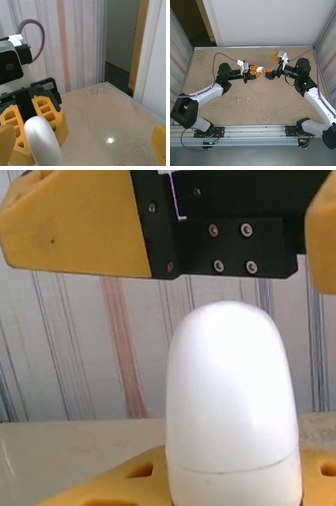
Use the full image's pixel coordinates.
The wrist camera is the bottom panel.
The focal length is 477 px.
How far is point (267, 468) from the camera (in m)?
0.07
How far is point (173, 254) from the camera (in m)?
0.20
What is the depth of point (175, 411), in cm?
6.9
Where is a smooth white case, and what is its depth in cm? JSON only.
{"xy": [230, 434], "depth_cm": 6.5}
